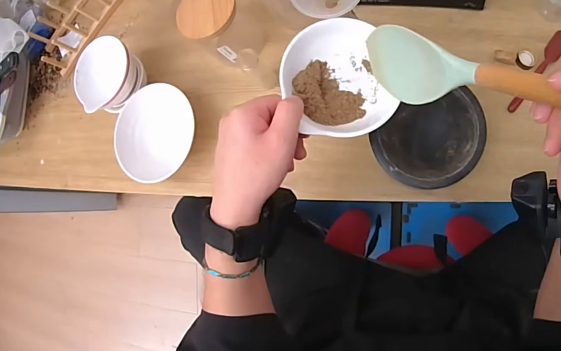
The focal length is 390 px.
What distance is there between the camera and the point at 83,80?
1.813 ft

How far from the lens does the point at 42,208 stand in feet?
5.69

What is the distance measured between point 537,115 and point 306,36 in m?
0.22

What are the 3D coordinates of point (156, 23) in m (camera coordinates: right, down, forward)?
(-0.228, -0.271, 0.637)

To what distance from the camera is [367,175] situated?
0.53 m

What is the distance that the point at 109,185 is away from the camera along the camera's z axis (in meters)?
0.65

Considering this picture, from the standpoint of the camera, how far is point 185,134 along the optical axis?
0.53 meters

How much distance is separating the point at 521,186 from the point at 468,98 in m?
0.18

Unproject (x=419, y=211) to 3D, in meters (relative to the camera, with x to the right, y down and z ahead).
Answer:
(0.396, 0.103, 1.053)

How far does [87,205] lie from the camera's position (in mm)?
1623

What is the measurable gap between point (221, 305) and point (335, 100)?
0.724 feet

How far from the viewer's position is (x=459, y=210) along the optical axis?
101.6 centimetres

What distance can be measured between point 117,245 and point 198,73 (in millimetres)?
1260

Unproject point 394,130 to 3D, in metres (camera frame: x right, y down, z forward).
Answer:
(0.143, -0.056, 0.471)

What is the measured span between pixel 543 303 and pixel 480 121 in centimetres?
21.3

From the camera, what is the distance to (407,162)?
462 mm

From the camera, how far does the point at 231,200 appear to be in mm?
319

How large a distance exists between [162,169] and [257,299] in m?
0.27
